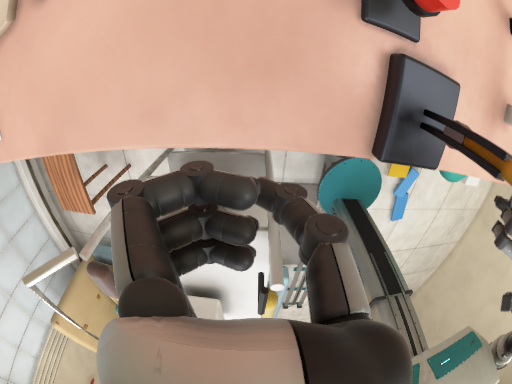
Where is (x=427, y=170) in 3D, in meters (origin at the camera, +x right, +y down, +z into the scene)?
(1.486, -0.186, 1.305)

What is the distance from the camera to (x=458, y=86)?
16.5 cm

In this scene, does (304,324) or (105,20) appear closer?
(304,324)

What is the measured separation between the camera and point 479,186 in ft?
4.453

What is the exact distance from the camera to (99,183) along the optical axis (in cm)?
144.4

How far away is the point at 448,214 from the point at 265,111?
103.35 inches

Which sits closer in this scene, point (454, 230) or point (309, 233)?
point (309, 233)

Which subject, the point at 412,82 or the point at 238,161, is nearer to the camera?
the point at 412,82

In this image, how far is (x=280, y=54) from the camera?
0.204 metres

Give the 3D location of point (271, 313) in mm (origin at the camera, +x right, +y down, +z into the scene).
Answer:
(143, 1118, 1629)

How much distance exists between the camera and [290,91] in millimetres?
230

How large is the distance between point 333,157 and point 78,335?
112.50 inches

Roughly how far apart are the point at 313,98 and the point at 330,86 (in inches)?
1.12

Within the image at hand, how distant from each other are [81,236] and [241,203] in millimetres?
2964

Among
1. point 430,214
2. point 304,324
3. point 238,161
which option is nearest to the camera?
point 304,324

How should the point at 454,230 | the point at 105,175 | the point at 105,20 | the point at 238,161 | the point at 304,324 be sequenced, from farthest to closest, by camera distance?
the point at 454,230
the point at 105,175
the point at 238,161
the point at 105,20
the point at 304,324

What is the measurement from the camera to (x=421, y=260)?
2.049m

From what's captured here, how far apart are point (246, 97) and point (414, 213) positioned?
2.096 m

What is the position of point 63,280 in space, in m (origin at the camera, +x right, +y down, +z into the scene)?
(-2.437, 1.121, 1.550)

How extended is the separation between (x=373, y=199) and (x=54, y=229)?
306.4 cm

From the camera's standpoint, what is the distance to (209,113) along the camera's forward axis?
0.812 ft

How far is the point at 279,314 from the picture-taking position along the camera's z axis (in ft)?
8.902

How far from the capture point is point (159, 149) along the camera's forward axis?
1281 millimetres
